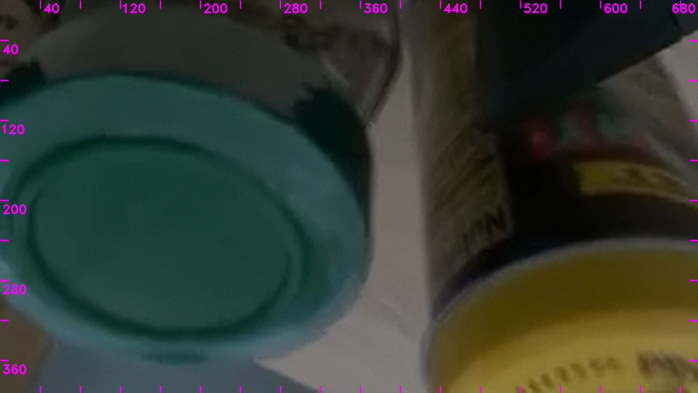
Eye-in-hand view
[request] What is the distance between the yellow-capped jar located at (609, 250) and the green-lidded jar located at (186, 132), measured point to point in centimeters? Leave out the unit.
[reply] 5.4
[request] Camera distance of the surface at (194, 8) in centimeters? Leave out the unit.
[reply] 7.8
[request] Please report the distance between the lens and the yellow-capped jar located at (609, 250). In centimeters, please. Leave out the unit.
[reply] 9.6
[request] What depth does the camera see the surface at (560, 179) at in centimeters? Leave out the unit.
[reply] 10.6
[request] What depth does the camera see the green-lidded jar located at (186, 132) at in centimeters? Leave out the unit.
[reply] 7.2
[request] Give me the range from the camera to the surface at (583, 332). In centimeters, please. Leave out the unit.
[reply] 9.2
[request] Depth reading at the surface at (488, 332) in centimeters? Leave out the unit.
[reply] 9.7
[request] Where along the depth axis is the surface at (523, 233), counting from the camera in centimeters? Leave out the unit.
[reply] 10.2
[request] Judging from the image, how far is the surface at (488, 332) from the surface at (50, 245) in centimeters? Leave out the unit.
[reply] 5.4
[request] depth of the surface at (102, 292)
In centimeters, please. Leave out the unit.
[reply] 8.4
